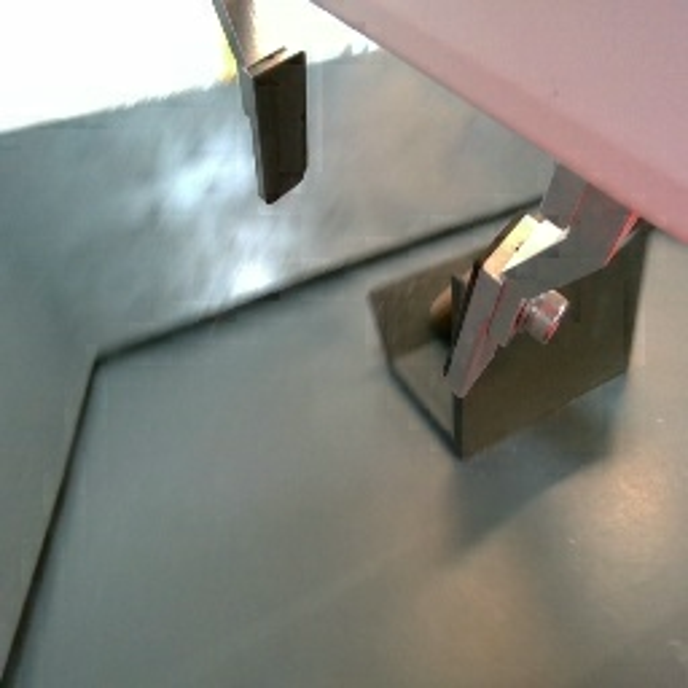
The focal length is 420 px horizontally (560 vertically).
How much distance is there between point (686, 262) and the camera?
324mm

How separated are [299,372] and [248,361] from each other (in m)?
0.05

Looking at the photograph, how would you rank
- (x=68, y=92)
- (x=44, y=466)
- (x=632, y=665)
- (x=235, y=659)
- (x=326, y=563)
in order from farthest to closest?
(x=68, y=92), (x=44, y=466), (x=326, y=563), (x=235, y=659), (x=632, y=665)

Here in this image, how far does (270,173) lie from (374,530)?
0.12m

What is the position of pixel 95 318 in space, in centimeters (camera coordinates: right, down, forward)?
(-20.9, -1.9, 36.3)

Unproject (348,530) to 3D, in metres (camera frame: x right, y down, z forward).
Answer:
(0.006, 0.064, 0.196)

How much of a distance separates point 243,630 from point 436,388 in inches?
5.67

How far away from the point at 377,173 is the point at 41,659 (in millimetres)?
396

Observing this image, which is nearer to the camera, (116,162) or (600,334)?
(600,334)

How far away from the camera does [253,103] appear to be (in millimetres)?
137

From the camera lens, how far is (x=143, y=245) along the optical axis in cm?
38.5

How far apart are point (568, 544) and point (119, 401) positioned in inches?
11.59

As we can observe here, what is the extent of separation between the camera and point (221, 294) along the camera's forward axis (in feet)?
1.26

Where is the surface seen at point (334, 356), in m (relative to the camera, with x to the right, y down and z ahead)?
(-0.001, 0.005, 0.310)

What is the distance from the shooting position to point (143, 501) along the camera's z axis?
0.23 metres

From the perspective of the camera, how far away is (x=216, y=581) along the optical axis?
187mm

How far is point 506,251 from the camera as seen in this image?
9.9cm

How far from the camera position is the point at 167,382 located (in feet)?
1.05

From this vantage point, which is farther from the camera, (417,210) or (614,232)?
(417,210)

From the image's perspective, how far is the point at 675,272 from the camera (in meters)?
0.32

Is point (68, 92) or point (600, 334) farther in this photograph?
point (68, 92)

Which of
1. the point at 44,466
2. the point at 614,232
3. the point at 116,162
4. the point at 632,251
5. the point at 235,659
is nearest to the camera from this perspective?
the point at 614,232

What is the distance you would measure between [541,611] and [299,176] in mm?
153
